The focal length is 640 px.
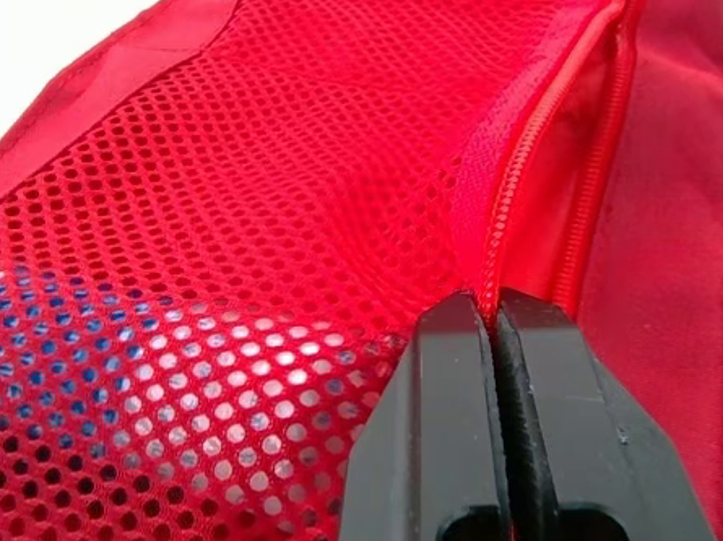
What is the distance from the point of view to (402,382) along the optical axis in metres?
0.07

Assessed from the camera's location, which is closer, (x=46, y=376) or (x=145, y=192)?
(x=46, y=376)

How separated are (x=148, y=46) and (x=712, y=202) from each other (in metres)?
0.15

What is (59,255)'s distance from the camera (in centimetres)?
12.6

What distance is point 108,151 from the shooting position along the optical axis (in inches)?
5.77

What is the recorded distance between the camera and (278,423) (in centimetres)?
10.1

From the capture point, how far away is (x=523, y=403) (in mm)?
67

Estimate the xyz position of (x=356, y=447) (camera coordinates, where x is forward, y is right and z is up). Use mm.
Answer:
(67, 0, -18)

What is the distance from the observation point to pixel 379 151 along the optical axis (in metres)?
0.14

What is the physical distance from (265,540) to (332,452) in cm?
1.5

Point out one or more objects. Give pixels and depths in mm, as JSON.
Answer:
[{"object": "zipper", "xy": [553, 103], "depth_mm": 134}]

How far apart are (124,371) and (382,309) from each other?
0.143 feet

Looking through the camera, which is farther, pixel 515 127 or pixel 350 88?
pixel 350 88

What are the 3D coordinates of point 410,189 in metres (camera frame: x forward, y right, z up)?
(0.135, 0.010, 0.017)

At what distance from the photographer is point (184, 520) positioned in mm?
98

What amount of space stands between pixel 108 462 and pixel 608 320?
9.2 cm

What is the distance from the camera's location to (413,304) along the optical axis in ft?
0.38

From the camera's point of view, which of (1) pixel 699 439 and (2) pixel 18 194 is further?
(2) pixel 18 194
